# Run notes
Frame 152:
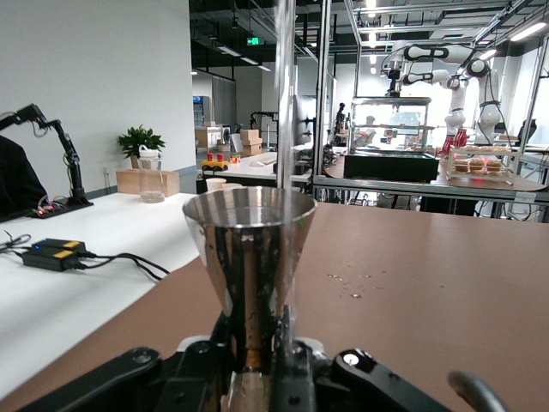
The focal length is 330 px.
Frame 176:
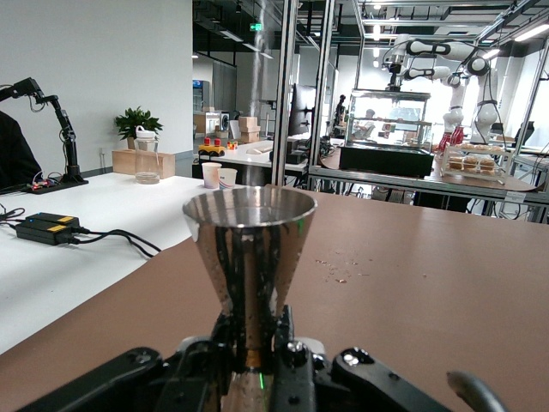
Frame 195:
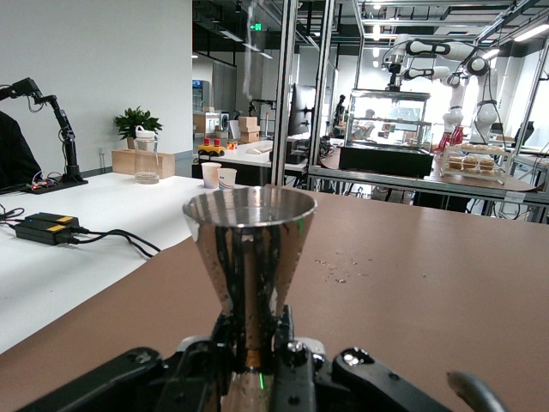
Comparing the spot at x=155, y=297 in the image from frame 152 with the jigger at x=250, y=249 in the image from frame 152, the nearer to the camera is the jigger at x=250, y=249 in the image from frame 152.
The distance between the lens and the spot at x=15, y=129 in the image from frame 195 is 1422 mm.
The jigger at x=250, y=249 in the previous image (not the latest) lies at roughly 104 mm from the camera.
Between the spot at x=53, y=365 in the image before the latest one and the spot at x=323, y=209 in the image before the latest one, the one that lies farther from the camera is the spot at x=323, y=209 in the image before the latest one.
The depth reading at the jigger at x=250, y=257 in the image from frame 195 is 107 mm.
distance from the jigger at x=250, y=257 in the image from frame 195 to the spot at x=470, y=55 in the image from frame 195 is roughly 2459 mm
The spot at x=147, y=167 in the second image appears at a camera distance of 1300 mm.
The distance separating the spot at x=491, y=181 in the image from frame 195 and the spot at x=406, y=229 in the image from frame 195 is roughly 1199 mm.
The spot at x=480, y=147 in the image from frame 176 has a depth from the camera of 1832 mm.
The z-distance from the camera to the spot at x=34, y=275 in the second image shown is 571 mm.
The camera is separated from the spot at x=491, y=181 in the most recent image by 1789 mm.
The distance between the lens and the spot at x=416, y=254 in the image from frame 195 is 759 mm.
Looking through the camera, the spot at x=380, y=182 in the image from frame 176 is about 1739 mm away.
